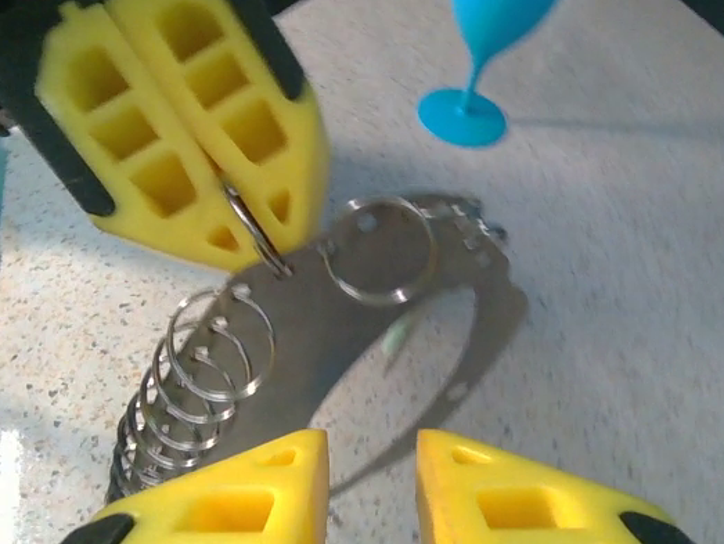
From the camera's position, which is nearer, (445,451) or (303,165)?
(445,451)

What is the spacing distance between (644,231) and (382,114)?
0.22 meters

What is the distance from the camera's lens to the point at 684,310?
0.35 m

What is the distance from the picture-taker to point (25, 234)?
0.33 metres

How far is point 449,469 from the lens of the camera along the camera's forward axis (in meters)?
0.07

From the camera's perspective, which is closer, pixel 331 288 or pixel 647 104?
pixel 331 288

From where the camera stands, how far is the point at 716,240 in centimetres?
39.4

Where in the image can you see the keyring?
(428, 258)

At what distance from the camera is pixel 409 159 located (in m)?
0.41

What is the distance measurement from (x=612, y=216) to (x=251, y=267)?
1.155 ft

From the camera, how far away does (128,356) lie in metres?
0.29

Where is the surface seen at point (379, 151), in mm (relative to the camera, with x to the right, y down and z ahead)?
(14, -91, 409)

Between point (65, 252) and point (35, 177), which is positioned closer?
point (65, 252)

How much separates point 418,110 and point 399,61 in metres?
0.07

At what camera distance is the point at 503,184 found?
15.84 inches

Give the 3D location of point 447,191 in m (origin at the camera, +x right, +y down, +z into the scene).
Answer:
(0.062, -0.058, 0.391)

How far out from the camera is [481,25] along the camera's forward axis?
0.35 metres

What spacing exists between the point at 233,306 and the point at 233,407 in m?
0.02
